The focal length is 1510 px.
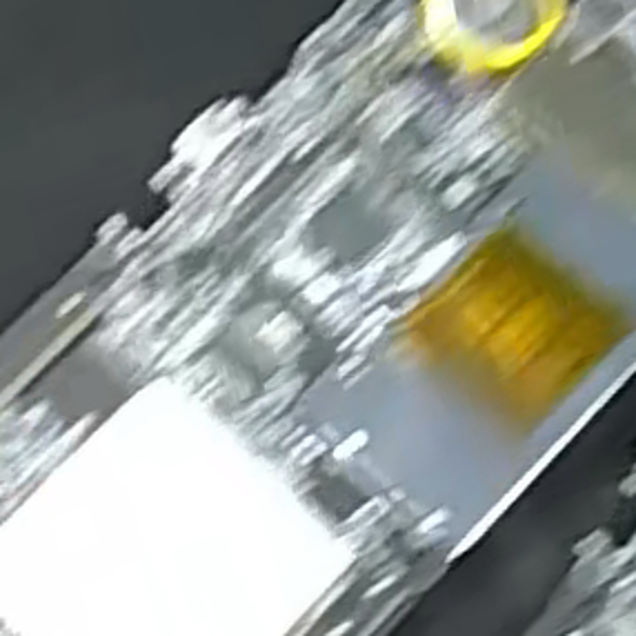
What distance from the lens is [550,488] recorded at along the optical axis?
0.715 feet

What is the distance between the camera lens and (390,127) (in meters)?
0.237

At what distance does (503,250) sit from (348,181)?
1.04 inches

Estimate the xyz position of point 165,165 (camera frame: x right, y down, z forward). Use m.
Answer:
(-0.023, -0.023, 0.235)

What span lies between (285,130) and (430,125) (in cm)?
2.2

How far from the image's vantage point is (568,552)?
0.216m

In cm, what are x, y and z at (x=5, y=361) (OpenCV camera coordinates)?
(-4.7, 0.6, 22.4)

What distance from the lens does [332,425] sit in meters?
0.218

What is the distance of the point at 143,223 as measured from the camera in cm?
23.2

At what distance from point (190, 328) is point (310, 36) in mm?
51

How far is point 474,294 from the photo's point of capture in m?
0.224

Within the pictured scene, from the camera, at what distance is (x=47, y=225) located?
0.232m

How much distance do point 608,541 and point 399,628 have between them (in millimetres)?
32

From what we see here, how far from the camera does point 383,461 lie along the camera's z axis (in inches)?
8.51

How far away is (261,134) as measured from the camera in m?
0.237

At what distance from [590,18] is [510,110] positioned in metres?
0.019

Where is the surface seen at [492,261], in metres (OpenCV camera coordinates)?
(0.025, -0.008, 0.226)

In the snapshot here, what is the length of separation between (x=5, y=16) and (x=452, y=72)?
2.86 inches
